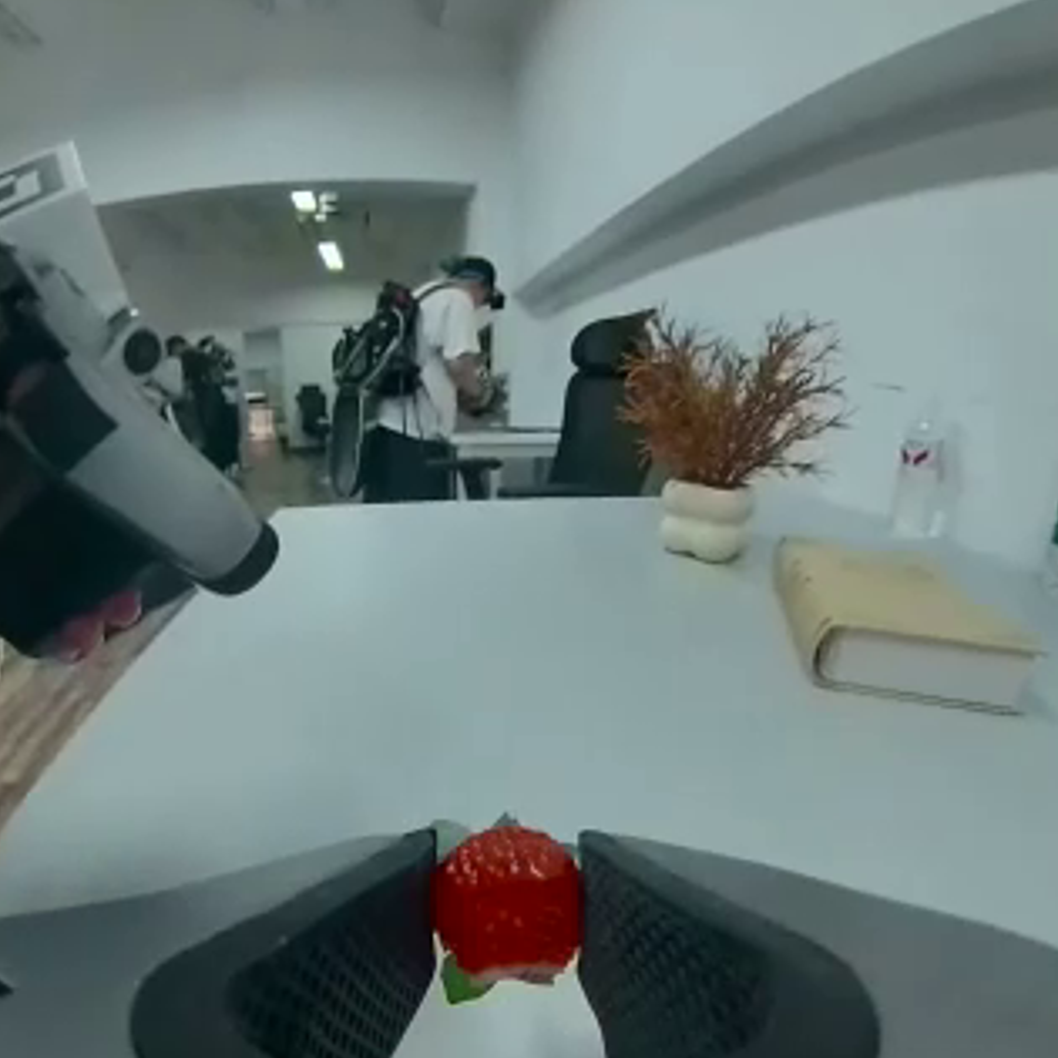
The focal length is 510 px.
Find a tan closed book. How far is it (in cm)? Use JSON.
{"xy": [905, 629], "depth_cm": 27.2}
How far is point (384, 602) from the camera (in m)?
0.42
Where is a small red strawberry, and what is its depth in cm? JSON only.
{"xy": [505, 905], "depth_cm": 9.5}
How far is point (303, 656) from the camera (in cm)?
32.8
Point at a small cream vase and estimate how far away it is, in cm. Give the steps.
Position in the image: (707, 525)
Edge pixels: (663, 518), (746, 527)
Size in the image = √((746 − 663)² + (527 − 518)²) = 83 px
Real size ≈ 9.1 cm
Distance = focal length × real size / size in the image = 510 × 9.1 / 83 = 55.9 cm
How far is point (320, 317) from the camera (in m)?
4.01
